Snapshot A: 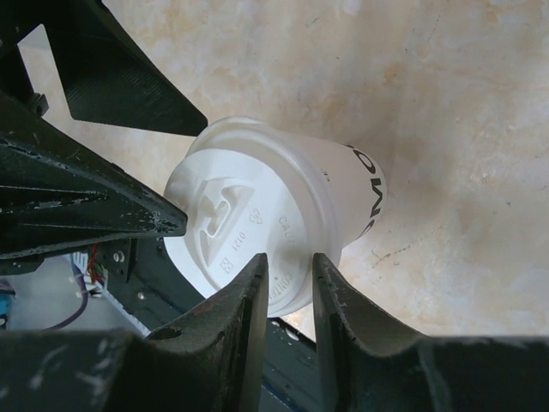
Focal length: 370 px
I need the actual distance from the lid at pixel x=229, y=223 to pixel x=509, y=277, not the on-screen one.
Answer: It comes to 161 mm.
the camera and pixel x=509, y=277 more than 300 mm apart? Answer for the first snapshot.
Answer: No
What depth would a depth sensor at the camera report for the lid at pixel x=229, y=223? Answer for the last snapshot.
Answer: Depth: 162 mm.
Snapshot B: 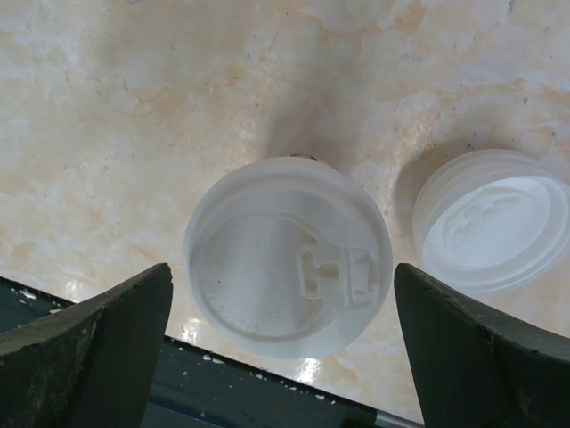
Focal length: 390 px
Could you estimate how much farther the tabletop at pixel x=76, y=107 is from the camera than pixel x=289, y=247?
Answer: by 109 mm
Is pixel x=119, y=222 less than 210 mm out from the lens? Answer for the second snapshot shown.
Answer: No
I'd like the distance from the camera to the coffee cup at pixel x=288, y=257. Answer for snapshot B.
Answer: Looks like 154 mm.
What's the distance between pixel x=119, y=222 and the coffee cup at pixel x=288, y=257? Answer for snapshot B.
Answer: roughly 180 mm
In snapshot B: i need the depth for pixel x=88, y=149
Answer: 270 mm or so.
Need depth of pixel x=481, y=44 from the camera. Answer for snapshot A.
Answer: I'd estimate 196 mm.
